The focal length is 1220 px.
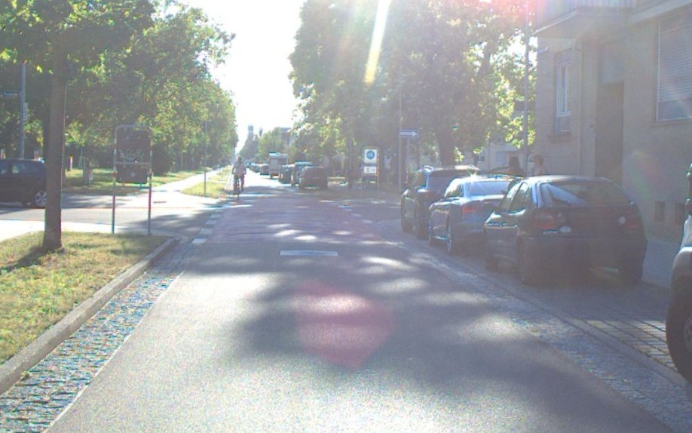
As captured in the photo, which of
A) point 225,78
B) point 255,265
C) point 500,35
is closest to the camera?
point 255,265

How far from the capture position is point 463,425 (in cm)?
719

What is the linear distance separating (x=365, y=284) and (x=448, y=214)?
587 centimetres

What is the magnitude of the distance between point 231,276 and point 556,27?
48.2 ft

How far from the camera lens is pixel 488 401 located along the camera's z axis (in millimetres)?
8013

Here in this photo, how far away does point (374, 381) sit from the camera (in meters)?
8.66

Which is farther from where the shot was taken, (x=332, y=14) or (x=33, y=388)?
(x=332, y=14)

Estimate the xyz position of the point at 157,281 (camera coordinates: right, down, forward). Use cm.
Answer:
(-242, 79, 1571)

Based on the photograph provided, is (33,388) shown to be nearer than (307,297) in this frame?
Yes

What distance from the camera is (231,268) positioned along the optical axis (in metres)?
17.8

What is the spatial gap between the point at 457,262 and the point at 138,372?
11659 millimetres

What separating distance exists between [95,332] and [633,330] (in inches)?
199

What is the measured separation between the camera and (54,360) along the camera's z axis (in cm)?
959

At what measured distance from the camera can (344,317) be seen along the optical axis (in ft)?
39.5

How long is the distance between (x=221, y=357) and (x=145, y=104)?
59.0m

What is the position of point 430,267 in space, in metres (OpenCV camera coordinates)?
(1.29, 0.74, 18.68)

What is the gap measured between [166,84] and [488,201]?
51.6 metres

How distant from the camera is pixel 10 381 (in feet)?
27.4

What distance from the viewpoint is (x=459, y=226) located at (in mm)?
21324

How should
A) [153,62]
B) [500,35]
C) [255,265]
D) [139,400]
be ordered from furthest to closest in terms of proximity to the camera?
[153,62] > [500,35] > [255,265] > [139,400]

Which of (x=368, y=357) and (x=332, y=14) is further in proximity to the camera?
(x=332, y=14)

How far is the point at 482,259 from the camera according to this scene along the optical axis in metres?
20.5

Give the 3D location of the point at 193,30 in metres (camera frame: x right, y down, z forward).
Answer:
(-7.28, -8.44, 57.92)
